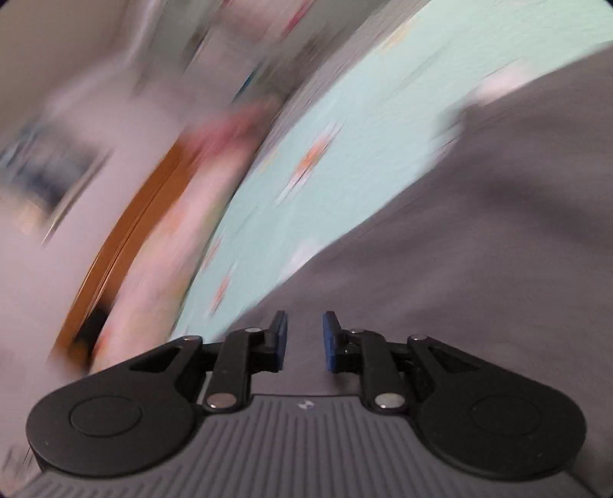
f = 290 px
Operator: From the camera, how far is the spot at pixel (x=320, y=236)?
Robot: 31.0 centimeters
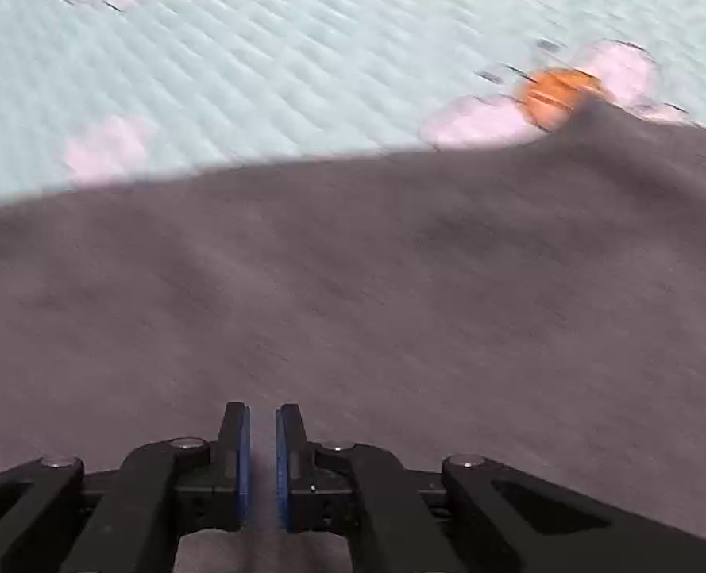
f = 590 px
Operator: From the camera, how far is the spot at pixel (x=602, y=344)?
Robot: 16.2 centimeters
